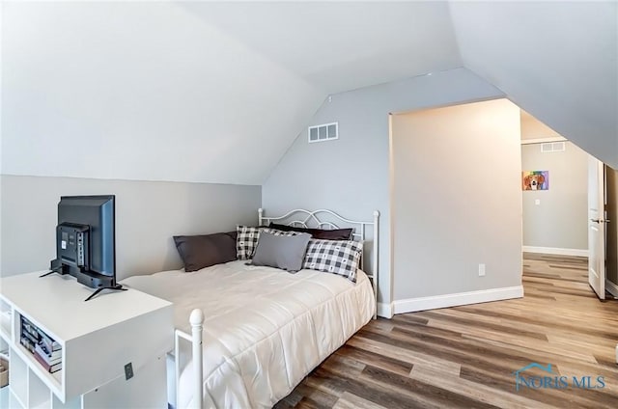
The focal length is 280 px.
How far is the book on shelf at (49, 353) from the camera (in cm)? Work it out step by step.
Edge pixels: (34, 350), (61, 350)
Actual size ≈ 10.5 cm
Size in the image = 61 - 34 = 27 px
Depth = focal length · actual size / size in the image = 280 · 10.5 / 27 = 108.9 cm
